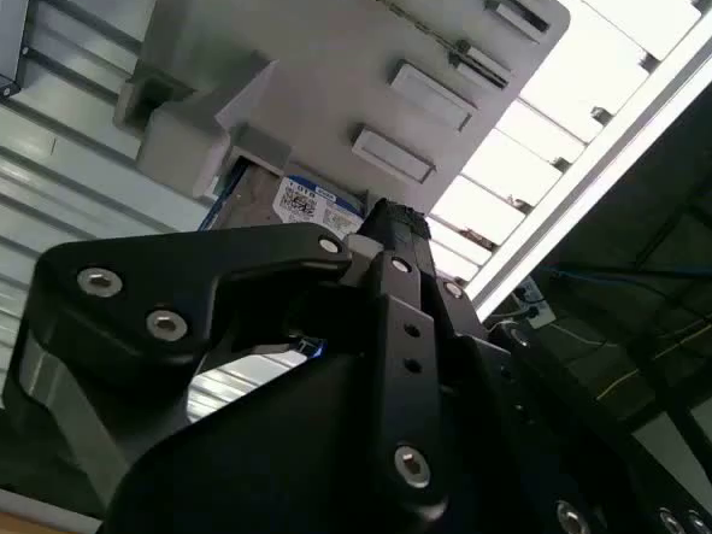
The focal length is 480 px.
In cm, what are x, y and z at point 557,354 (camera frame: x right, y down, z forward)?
(64.3, 28.1, 151.7)

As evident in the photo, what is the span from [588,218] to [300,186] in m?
1.134

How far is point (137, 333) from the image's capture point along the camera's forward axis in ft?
0.219

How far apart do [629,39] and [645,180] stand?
3.432 ft

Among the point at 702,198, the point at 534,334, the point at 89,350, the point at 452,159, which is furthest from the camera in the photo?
the point at 702,198

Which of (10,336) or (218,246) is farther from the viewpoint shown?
(10,336)

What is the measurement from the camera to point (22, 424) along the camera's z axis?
79 millimetres

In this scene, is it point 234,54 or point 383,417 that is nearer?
point 383,417

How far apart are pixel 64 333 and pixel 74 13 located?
307 mm

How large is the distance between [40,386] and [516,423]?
7.6 centimetres

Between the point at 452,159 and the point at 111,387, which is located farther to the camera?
the point at 452,159

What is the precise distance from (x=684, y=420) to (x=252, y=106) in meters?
1.256

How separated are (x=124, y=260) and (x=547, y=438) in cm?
7.6

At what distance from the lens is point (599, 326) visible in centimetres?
142.6

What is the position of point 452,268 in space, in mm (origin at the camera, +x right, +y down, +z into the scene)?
(78, 1, 385)

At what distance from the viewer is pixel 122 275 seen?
0.075 metres

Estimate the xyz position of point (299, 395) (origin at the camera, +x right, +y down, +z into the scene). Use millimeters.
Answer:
(-9, 20, 76)

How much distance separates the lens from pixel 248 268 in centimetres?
9.2

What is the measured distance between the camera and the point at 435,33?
281 mm

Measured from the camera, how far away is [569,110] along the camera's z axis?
312 millimetres

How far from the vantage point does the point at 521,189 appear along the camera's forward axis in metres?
0.344

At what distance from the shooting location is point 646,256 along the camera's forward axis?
127.9 centimetres

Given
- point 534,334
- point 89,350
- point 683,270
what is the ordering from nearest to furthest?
point 89,350
point 534,334
point 683,270
